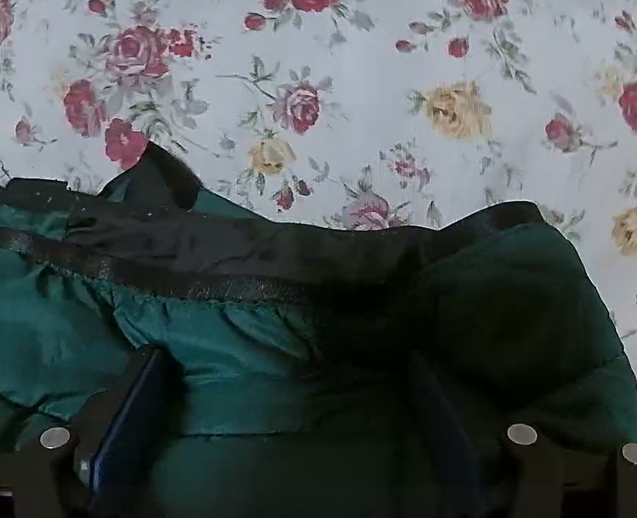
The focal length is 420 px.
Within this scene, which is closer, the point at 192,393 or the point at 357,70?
the point at 192,393

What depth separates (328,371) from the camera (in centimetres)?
12.3

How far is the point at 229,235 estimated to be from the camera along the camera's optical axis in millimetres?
134

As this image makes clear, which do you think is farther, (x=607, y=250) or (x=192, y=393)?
(x=607, y=250)

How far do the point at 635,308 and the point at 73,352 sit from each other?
233 mm

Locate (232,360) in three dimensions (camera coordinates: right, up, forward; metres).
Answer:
(-0.025, -0.030, 0.120)

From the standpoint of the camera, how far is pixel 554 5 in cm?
14.2

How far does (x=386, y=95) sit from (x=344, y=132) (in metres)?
0.023

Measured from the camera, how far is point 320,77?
0.155m

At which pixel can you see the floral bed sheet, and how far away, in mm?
(346,1), 149 mm

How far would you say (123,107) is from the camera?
0.531ft

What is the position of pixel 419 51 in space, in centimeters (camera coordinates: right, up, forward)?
(4.2, 8.3, 15.1)

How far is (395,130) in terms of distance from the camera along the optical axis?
0.155 m

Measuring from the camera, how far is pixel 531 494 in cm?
5.9

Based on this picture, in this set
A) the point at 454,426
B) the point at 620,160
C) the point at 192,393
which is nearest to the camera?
the point at 454,426

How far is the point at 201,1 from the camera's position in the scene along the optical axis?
14.9 cm

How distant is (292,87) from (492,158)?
84mm

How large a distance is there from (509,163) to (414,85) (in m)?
0.049
